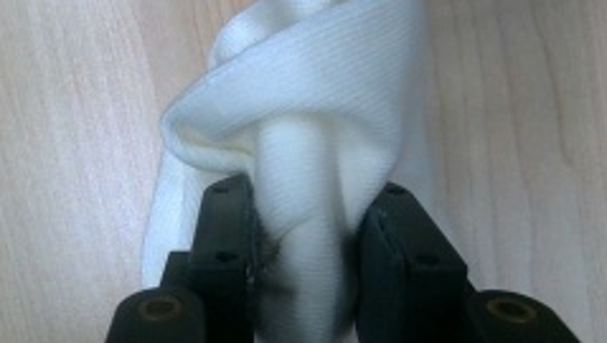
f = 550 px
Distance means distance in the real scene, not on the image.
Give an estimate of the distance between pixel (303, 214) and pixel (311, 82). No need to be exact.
2 centimeters
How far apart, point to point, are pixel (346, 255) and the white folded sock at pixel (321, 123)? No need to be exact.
2 centimeters
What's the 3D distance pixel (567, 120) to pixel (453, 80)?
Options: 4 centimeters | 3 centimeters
4 centimeters
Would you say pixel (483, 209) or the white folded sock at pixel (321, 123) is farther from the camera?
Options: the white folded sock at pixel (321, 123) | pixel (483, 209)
pixel (483, 209)
